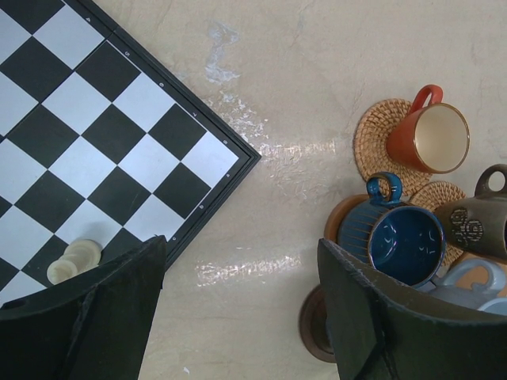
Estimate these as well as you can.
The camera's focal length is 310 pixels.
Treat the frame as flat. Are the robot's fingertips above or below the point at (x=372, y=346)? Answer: above
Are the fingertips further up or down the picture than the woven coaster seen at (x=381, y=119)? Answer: down
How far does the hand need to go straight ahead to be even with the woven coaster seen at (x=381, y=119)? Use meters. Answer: ~0.19 meters
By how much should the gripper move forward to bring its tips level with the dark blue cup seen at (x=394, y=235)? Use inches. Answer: ~4 inches
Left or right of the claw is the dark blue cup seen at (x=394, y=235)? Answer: right
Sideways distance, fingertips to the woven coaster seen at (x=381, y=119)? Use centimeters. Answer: 14 centimeters to the right
